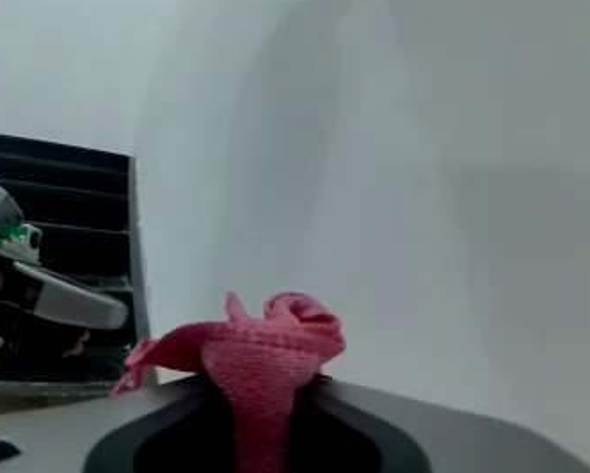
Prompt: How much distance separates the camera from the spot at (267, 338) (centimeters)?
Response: Looks like 8.2 cm.

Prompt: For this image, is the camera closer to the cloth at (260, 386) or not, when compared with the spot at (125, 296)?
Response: Yes

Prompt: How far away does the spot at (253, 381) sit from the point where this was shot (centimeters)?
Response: 7.9 cm from the camera.

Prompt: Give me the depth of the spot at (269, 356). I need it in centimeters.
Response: Close to 8.0 cm.

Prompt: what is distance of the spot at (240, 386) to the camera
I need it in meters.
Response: Around 0.078 m.

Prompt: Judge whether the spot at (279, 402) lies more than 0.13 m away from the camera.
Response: No

